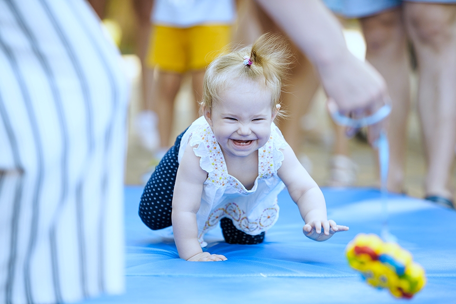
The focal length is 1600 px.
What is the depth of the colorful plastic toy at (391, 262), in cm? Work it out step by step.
Edges: (346, 247), (425, 284)
Actual size ~ 13.8 cm
Apparent size = sqrt((425 - 346)**2 + (284 - 247)**2) = 87 px
Distance = focal length * actual size / apparent size = 1600 * 13.8 / 87 = 253.8 cm
